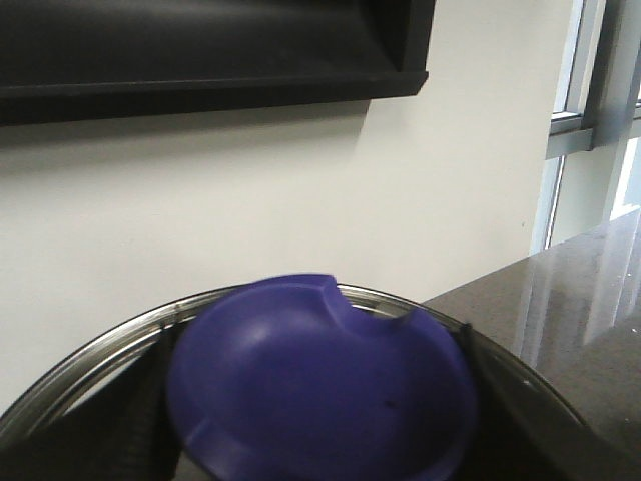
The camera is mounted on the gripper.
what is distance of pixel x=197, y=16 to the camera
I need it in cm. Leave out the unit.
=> 35.4
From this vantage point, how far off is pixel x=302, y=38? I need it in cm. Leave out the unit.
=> 40.2
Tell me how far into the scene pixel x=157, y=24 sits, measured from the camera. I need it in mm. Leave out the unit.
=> 336
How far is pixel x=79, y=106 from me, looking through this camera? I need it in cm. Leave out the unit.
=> 30.2
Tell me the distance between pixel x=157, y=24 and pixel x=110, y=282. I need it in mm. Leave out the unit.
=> 208
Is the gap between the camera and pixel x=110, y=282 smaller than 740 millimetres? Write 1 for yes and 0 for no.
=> 1
